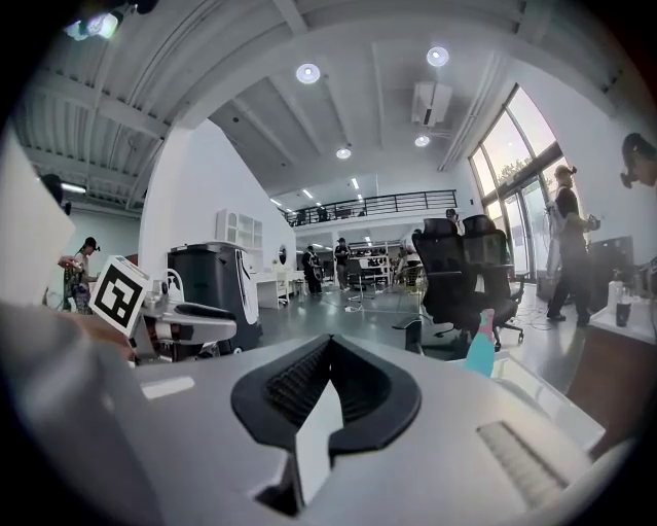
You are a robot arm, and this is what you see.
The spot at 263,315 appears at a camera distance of 2593 mm.
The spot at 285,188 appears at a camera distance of 6627 mm.
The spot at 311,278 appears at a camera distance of 4652 mm.
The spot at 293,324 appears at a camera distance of 2164 mm.
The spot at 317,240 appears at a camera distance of 6726 mm.
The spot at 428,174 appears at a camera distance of 5070 mm.
